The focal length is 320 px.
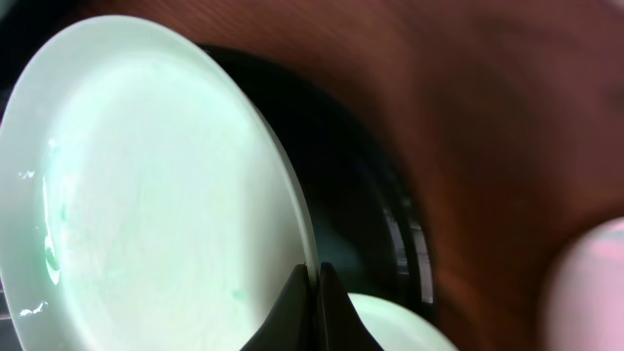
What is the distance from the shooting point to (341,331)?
0.190 feet

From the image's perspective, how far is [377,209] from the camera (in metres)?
0.246

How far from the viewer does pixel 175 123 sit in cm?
11.9

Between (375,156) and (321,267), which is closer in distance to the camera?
(321,267)

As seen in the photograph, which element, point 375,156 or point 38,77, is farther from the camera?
point 375,156

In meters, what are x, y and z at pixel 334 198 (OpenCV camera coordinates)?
(0.020, 0.019, 0.244)

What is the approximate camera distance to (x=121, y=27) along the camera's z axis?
11.8 centimetres

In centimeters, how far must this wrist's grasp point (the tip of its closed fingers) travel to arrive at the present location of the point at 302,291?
2.1

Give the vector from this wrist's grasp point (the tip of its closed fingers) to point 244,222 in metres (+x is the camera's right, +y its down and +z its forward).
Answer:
(-0.023, -0.018, 0.018)

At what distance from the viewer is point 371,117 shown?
0.258 metres

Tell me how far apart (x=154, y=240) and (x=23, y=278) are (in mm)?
71

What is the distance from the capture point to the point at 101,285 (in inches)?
5.45

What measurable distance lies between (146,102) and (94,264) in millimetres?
77

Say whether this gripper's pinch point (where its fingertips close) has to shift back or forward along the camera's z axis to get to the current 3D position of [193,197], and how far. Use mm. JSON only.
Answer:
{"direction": "forward", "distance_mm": 25}

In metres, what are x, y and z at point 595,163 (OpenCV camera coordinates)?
(0.253, -0.010, 0.277)

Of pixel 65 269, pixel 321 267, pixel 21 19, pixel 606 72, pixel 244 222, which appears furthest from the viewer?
pixel 606 72

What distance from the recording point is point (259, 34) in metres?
0.253

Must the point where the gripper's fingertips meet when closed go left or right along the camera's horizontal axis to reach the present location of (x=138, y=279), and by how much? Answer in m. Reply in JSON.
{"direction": "left", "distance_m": 0.071}

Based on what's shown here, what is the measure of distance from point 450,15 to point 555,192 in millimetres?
178

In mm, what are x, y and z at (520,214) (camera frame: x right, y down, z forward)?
(178, 34, 265)

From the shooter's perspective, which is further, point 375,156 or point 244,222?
point 375,156

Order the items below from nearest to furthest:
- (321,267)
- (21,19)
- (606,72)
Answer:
(321,267) < (21,19) < (606,72)

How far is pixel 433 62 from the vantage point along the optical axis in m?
0.268

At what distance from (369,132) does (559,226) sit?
0.603 ft

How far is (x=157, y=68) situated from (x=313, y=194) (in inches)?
5.81

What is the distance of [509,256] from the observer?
10.24 inches

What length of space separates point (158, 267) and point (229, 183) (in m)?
0.049
